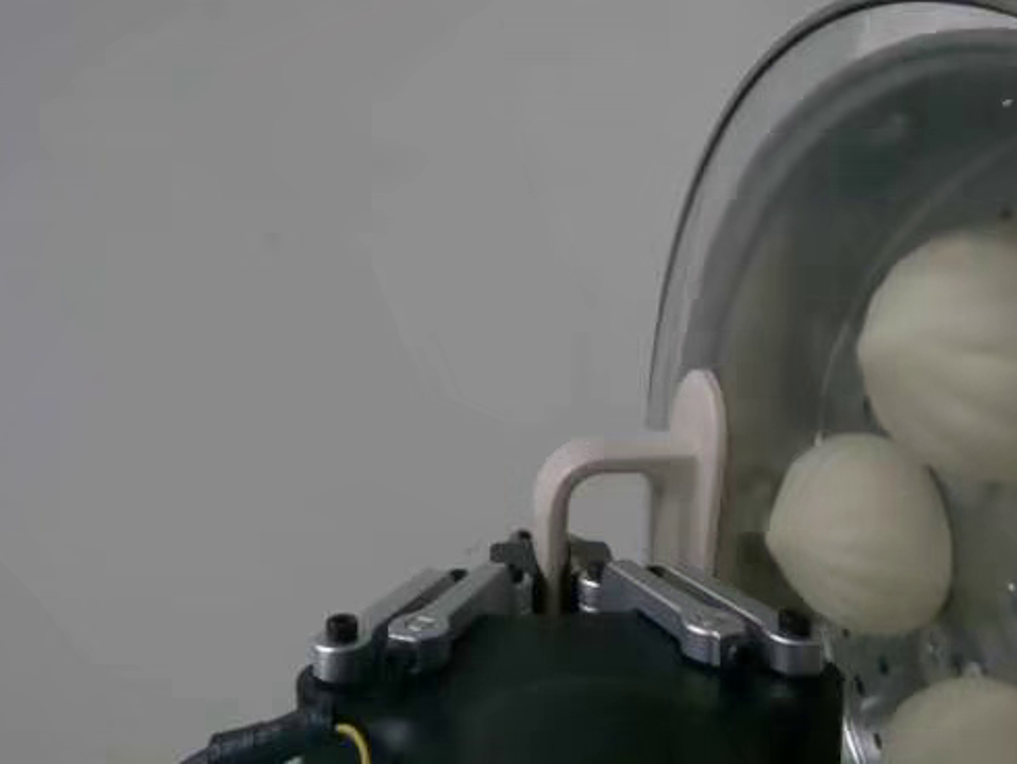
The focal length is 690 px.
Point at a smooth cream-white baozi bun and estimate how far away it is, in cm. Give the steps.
Position in the image: (858, 526)
Edge pixels: (858, 434), (858, 632)
Size in the image = 632 - 434 = 198 px
Actual size ≈ 7.6 cm
Distance = focal length * actual size / size in the image = 690 * 7.6 / 198 = 26.5 cm
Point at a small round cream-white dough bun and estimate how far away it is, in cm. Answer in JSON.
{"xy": [972, 719], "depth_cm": 20.5}
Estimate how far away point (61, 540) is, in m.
0.498
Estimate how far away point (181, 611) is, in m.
0.506
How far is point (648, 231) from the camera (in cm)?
48.9
